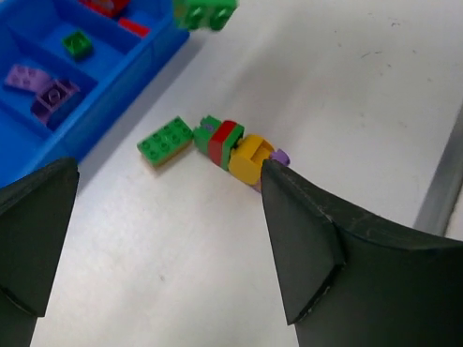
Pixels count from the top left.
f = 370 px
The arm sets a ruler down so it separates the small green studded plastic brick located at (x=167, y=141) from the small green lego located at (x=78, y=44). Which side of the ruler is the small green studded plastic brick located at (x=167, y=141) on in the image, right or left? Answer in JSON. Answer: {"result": "right"}
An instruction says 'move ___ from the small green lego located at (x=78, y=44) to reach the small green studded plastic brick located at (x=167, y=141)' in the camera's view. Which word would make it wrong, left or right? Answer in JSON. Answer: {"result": "left"}
